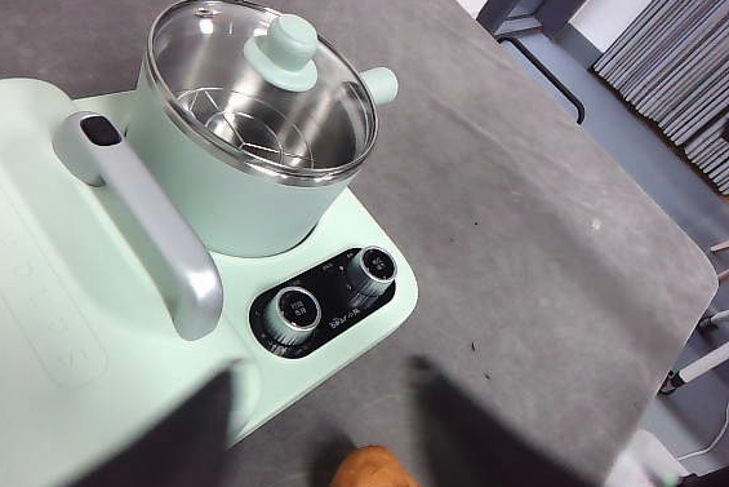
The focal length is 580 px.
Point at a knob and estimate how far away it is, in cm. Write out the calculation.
Location: (294, 311)
Endpoints: (271, 336), (312, 295)
Apparent size = sqrt((312 - 271)^2 + (336 - 295)^2) = 58 px
Actual size ≈ 3.7 cm
Distance from the camera = focal length * actual size / apparent size = 580 * 3.7 / 58 = 37.0 cm
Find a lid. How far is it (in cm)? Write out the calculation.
Location: (248, 80)
Endpoints: (147, 52), (375, 128)
Apparent size = sqrt((375 - 147)^2 + (128 - 52)^2) = 240 px
Actual size ≈ 15.5 cm
Distance from the camera = focal length * actual size / apparent size = 580 * 15.5 / 240 = 37.5 cm
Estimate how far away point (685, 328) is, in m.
0.70
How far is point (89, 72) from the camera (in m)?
0.51
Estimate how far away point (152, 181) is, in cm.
31.3
